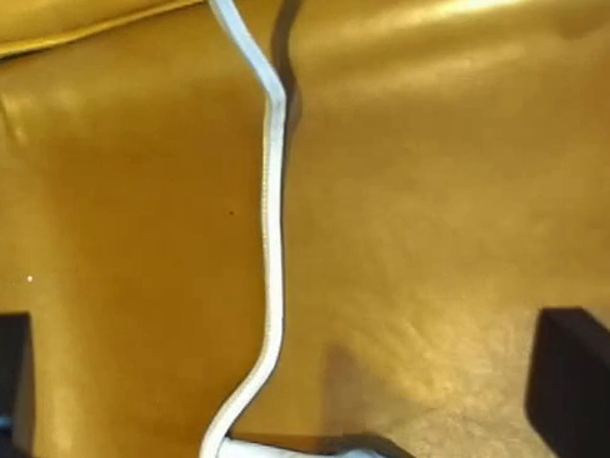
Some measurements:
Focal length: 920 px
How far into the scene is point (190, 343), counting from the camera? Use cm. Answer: 38.0 cm
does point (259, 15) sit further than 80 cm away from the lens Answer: Nope
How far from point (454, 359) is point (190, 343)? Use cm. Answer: 10.4 cm
